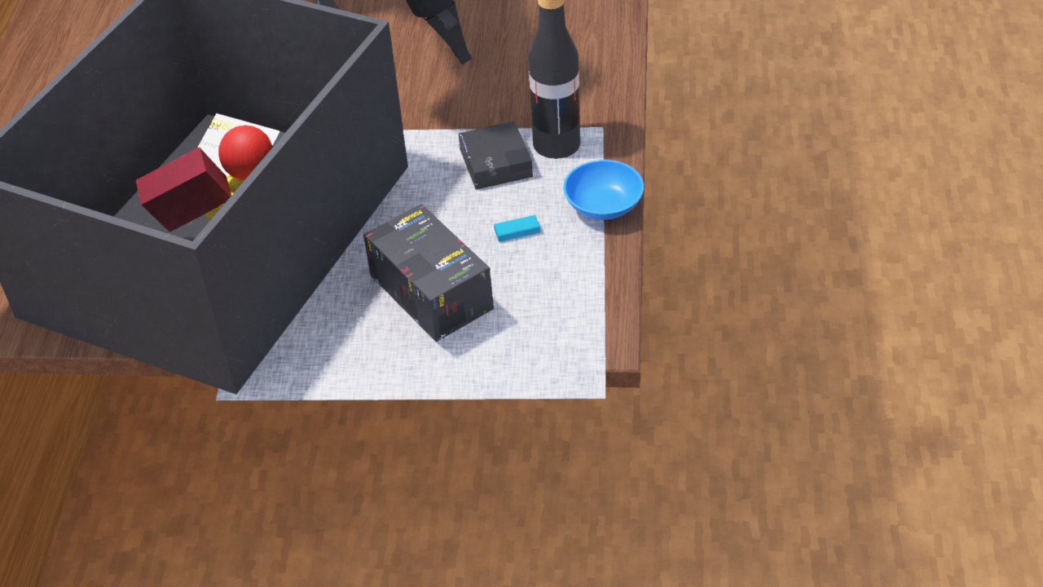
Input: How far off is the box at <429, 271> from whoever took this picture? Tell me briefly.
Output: 1.64 m.
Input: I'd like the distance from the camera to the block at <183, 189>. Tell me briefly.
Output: It's roughly 1.68 m from the lens.
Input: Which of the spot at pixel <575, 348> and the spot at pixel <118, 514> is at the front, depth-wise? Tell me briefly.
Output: The nearer one is the spot at pixel <575, 348>.
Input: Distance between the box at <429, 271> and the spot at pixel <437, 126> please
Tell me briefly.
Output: My estimate is 0.34 m.
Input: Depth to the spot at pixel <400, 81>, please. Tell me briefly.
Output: 1.99 m or so.
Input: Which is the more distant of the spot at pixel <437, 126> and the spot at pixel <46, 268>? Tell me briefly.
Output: I think the spot at pixel <437, 126>.
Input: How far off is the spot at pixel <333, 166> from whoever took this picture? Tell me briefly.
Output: The depth is 1.68 m.
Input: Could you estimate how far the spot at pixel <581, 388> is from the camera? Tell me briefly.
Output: I'd say 1.60 m.
